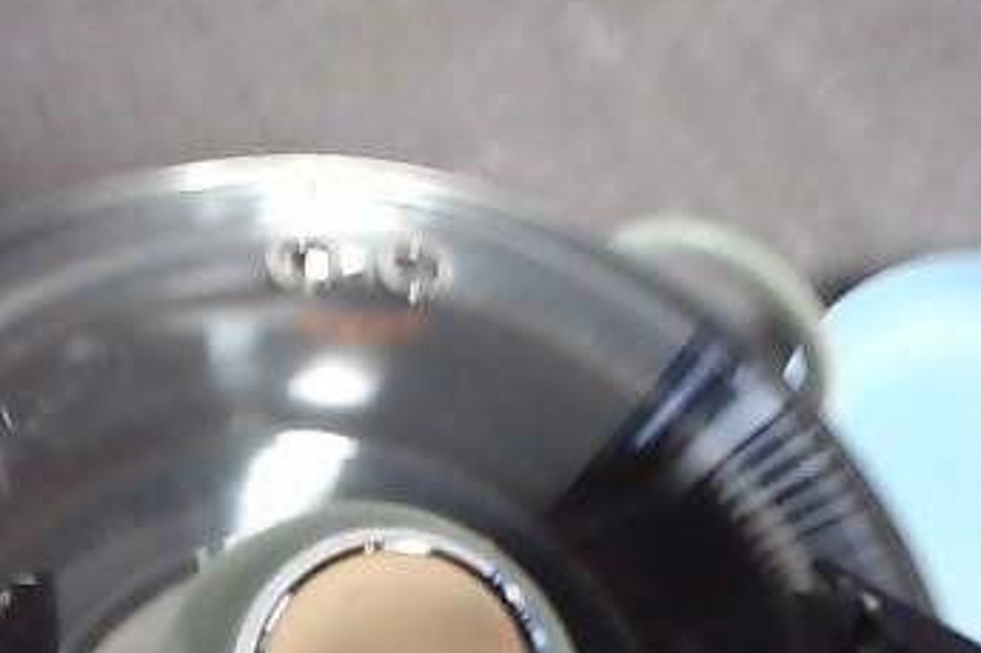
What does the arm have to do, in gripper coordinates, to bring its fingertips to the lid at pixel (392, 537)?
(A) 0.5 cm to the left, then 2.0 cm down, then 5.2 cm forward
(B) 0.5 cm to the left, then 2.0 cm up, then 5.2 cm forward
A
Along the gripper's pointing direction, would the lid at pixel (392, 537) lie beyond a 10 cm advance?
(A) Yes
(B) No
B
